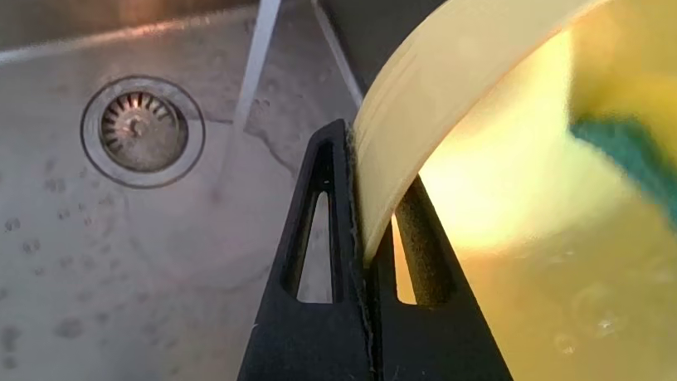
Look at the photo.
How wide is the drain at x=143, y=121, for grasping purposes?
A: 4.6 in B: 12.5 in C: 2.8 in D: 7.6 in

A

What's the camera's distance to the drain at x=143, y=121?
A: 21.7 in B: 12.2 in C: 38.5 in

A

